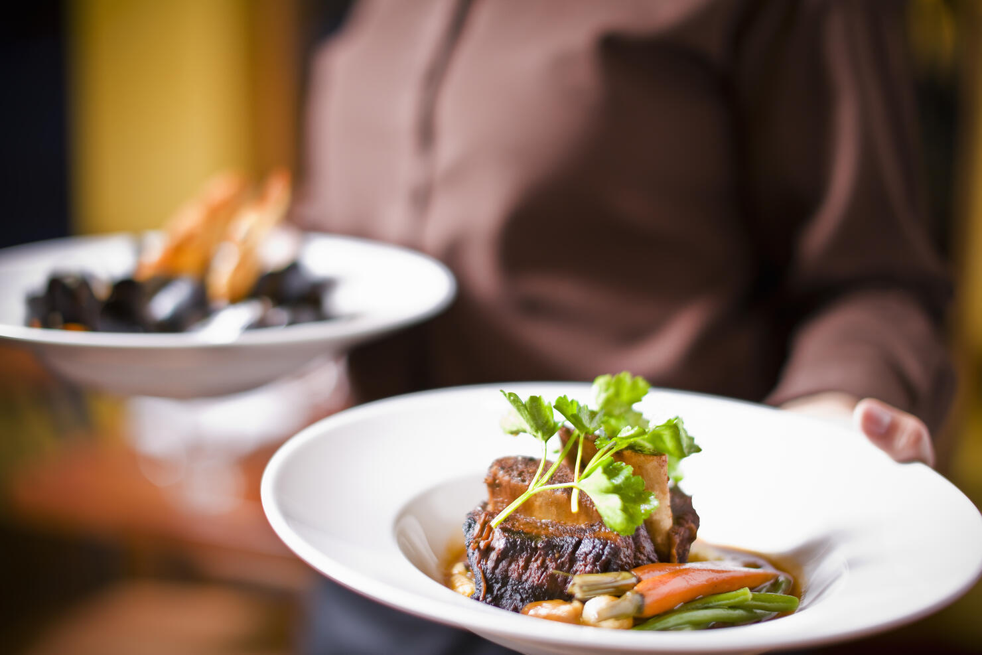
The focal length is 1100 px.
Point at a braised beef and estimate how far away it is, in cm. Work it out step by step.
Position in the image: (542, 554)
Edges: (468, 560), (654, 550)
Span in pixels = √((654 − 468)² + (560 − 550)²) = 186 px
Physical span ≈ 6.9 cm
Depth = focal length × physical span / span in pixels = 1100 × 6.9 / 186 = 40.8 cm
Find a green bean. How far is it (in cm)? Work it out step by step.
Position in the image: (726, 611)
Edges: (634, 626), (797, 599)
Span in pixels = √((797 − 634)² + (626 − 599)²) = 165 px
Physical span ≈ 6.0 cm
Depth = focal length × physical span / span in pixels = 1100 × 6.0 / 165 = 40.0 cm
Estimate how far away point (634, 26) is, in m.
0.645
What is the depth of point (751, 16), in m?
0.643
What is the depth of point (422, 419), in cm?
49.4
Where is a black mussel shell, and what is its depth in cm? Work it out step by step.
Position in the image: (290, 286)
Edges: (255, 286), (328, 287)
Span in pixels = √((328 − 255)² + (287 − 286)²) = 73 px
Physical span ≈ 4.8 cm
Depth = focal length × physical span / span in pixels = 1100 × 4.8 / 73 = 72.3 cm
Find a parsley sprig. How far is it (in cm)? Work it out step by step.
Position in the image: (609, 440)
Edges: (503, 426), (697, 452)
Span in pixels = √((697 − 503)² + (452 − 426)²) = 196 px
Physical span ≈ 7.4 cm
Depth = focal length × physical span / span in pixels = 1100 × 7.4 / 196 = 41.5 cm
